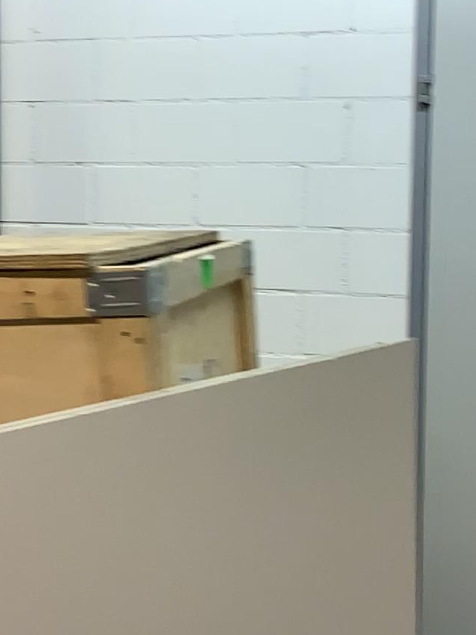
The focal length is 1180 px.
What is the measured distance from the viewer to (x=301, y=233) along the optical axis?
107 inches

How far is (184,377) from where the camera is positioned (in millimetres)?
1306

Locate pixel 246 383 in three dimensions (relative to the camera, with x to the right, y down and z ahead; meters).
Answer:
(0.01, 0.07, 1.24)

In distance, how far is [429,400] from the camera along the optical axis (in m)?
2.63

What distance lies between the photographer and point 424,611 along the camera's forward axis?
8.83 feet

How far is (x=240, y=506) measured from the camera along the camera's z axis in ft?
4.10

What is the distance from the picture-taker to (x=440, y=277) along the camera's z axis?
8.54 ft

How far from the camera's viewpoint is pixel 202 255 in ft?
4.57

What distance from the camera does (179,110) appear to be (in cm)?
276

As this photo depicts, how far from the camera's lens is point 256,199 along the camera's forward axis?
272 cm
